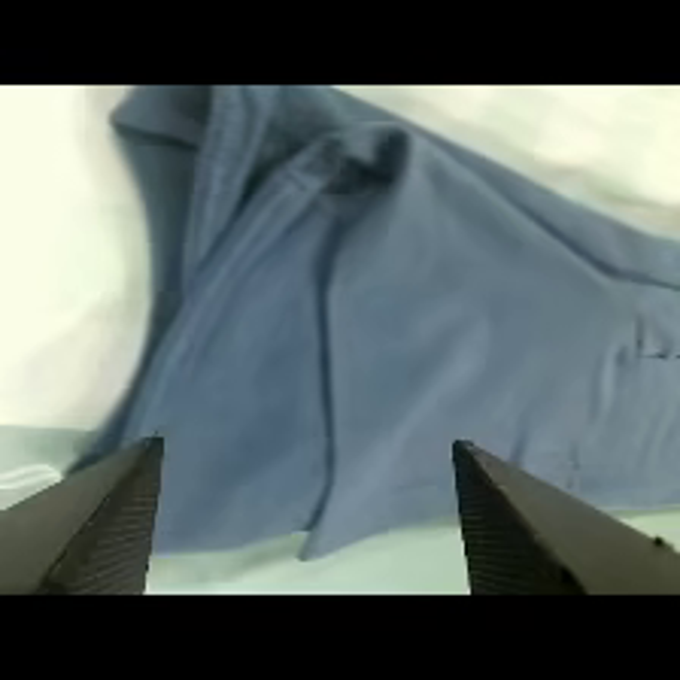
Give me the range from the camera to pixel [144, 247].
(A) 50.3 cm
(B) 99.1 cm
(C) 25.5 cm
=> (C) 25.5 cm
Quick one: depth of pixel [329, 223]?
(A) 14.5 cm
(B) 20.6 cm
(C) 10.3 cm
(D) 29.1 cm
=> (D) 29.1 cm
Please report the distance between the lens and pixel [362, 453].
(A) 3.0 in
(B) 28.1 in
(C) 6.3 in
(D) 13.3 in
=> (D) 13.3 in
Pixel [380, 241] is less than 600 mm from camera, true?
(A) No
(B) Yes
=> (B) Yes
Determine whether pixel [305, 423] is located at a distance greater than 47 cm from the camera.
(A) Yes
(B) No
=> (B) No
